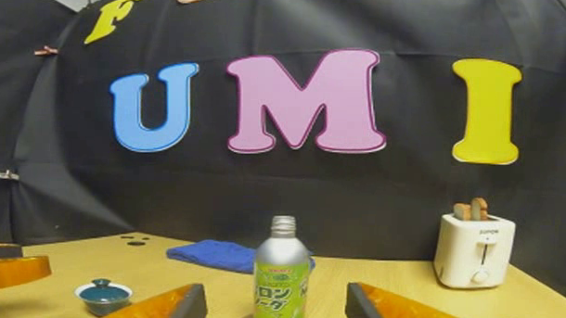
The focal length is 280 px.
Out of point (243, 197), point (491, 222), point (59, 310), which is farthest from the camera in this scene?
point (243, 197)

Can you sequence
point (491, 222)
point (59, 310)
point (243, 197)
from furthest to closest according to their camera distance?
point (243, 197), point (491, 222), point (59, 310)

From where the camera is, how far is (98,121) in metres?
0.74

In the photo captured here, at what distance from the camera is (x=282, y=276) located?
28.4 cm

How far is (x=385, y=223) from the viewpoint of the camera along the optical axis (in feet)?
2.01

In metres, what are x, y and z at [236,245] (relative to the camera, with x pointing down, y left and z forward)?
(0.258, 0.125, 0.710)

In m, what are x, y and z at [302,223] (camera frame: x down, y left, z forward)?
(0.177, -0.047, 0.667)

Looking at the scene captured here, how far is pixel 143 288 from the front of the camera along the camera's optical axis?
16.38 inches

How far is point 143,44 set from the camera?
72.5 cm

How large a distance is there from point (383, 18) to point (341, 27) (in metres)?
0.12

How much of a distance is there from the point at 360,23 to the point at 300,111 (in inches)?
12.06

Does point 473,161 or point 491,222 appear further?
point 473,161

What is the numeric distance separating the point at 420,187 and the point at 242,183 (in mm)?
430

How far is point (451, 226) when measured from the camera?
0.46 meters

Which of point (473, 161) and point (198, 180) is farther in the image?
point (198, 180)

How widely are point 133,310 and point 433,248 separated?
26.66 inches

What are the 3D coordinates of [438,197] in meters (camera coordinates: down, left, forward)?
(0.087, -0.360, 0.569)

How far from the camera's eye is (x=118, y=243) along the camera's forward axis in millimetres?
698

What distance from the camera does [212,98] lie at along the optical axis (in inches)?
27.27

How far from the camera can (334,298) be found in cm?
42.3

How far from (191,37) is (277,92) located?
339mm

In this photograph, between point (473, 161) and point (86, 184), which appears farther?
point (86, 184)

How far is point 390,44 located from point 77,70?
0.94m
